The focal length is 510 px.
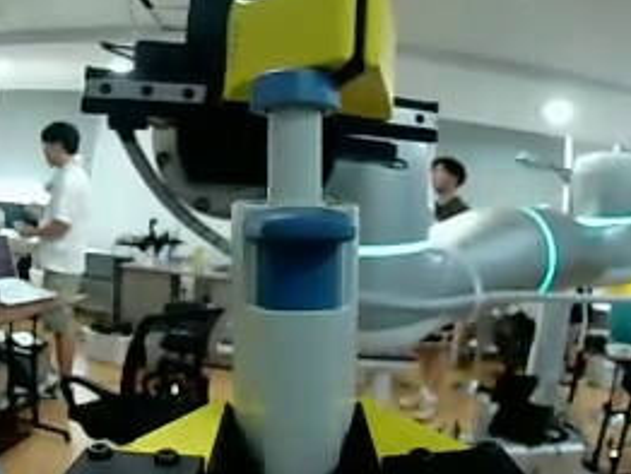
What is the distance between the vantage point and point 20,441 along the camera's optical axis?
202.6cm

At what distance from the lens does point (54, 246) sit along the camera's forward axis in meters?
2.584

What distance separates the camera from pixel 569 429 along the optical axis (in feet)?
7.029

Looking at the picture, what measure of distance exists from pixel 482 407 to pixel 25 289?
2343 millimetres

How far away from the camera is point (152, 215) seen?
5214 millimetres

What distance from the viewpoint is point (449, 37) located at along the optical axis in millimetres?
3460

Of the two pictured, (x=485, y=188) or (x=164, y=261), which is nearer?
(x=164, y=261)

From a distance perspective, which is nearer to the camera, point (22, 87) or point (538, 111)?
point (538, 111)

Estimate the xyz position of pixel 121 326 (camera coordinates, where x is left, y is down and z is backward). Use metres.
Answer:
(1.517, 0.717, -3.794)

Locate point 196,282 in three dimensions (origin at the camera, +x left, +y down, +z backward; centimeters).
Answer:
(102.7, 40.3, -434.4)

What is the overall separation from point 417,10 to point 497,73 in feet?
3.442

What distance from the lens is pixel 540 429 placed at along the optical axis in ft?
6.600

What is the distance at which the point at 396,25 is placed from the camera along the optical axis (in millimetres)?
3390

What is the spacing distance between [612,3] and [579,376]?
86.82 inches

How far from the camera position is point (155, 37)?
3654 mm

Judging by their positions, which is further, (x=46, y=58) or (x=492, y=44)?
(x=46, y=58)

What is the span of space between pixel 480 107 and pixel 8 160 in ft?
17.360

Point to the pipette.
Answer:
(295, 335)
